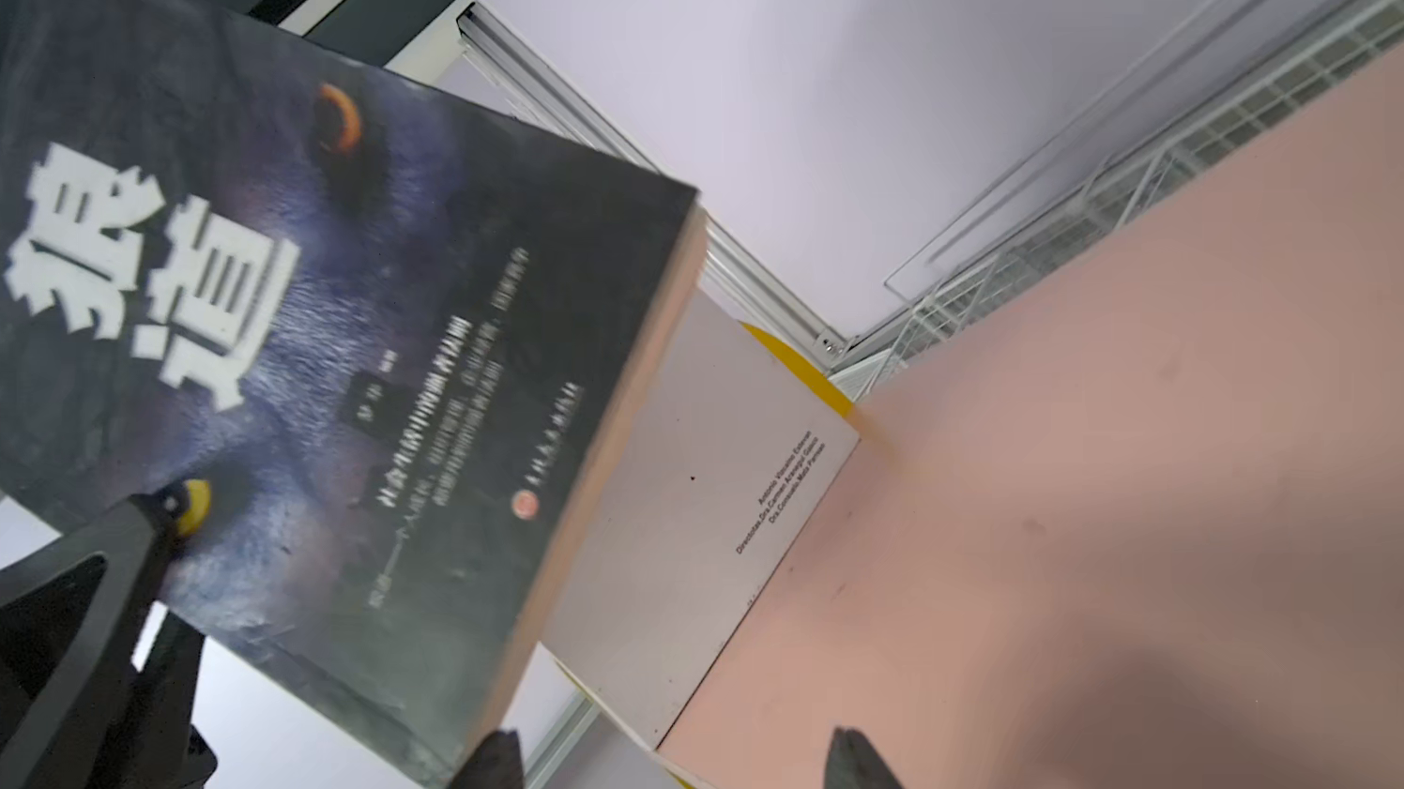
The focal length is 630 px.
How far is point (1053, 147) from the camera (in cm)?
35.3
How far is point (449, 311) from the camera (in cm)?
15.8
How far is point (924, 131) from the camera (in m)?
0.41
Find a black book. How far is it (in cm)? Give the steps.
Pixel: (301, 286)
Opposite edges: (174, 609), (382, 70)
Apparent span = √((382 − 174)² + (609 − 70)²) = 578 px
Physical span ≈ 14.3 cm
Distance from the camera = focal length × physical span / apparent span = 630 × 14.3 / 578 = 15.6 cm
